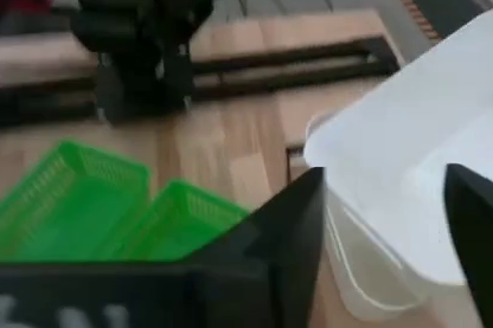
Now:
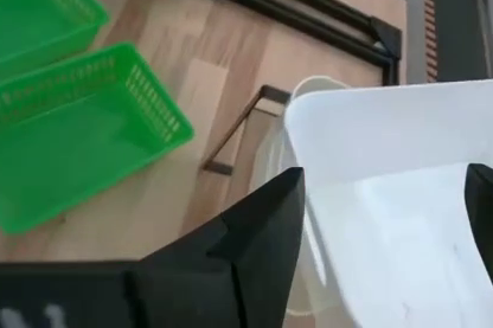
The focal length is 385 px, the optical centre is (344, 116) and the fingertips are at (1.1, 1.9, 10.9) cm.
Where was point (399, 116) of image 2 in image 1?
[407, 105]
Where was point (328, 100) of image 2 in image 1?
[337, 123]
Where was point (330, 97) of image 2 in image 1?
[337, 121]
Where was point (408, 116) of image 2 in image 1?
[414, 101]
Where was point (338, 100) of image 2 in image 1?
[347, 122]
